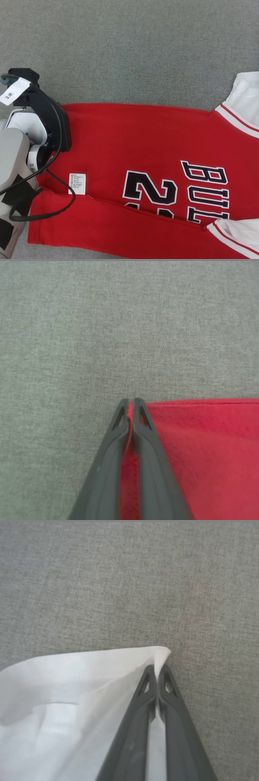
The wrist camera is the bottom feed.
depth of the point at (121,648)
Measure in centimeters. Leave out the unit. 10.3
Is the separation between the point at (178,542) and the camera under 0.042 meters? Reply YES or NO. NO
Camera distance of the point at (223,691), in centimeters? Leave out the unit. 8.8
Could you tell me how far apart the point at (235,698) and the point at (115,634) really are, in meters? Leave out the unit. 0.075
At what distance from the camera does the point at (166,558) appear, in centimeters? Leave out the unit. 10.2
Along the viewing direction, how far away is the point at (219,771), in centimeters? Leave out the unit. 8.7
